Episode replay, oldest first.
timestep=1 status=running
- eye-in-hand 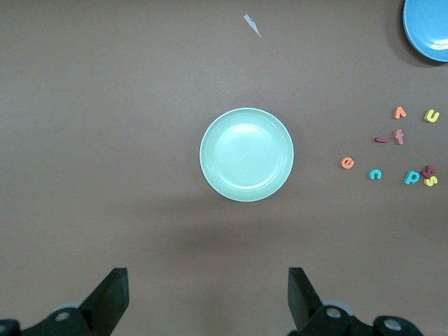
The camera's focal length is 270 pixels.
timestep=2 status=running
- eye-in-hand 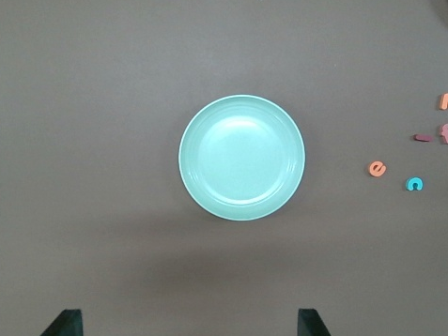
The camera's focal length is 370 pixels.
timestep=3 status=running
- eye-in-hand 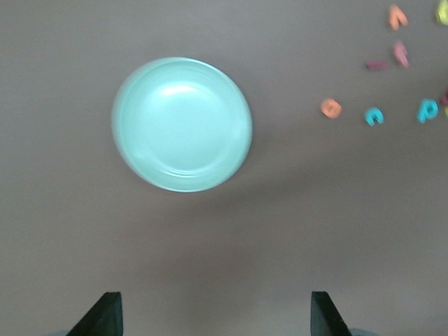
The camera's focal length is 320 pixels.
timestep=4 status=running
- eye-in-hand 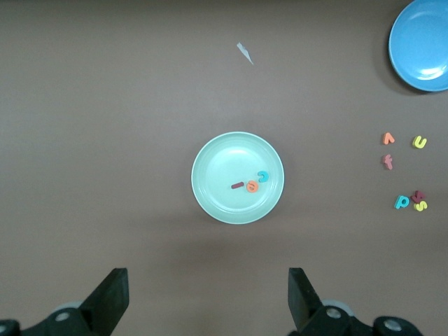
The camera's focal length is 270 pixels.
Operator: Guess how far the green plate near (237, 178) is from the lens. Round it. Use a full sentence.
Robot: The green plate near (237, 178) has a depth from the camera of 60 cm.
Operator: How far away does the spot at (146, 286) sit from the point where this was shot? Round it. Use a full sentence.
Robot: The camera sees the spot at (146, 286) at a depth of 62 cm.
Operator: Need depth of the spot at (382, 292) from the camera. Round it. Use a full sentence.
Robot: From where the picture was taken, the spot at (382, 292) is about 63 cm away.
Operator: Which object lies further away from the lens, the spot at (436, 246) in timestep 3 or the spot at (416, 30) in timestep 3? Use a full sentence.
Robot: Seen from the camera, of the spot at (436, 246) in timestep 3 and the spot at (416, 30) in timestep 3 the further one is the spot at (436, 246) in timestep 3.
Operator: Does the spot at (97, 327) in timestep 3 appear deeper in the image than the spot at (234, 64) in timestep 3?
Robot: No.
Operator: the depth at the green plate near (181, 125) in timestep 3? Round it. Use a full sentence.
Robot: From where the picture was taken, the green plate near (181, 125) in timestep 3 is about 50 cm away.
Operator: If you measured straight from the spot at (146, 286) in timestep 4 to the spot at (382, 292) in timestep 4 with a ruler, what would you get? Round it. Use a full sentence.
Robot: The segment joining the spot at (146, 286) in timestep 4 and the spot at (382, 292) in timestep 4 has a length of 55 cm.
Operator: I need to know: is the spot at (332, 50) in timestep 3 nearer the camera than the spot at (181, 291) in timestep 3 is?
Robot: Yes.
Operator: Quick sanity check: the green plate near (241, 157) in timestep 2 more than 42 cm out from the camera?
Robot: Yes.
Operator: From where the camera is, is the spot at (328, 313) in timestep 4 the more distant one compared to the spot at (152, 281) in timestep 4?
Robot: No.
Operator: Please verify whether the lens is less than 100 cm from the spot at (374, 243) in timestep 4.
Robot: Yes.
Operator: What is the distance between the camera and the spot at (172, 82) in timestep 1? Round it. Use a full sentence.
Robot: The picture puts the spot at (172, 82) in timestep 1 at a depth of 57 cm.
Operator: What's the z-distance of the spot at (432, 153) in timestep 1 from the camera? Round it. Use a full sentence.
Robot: From the lens, the spot at (432, 153) in timestep 1 is about 60 cm away.
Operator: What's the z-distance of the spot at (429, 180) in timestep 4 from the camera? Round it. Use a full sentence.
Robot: The picture puts the spot at (429, 180) in timestep 4 at a depth of 61 cm.
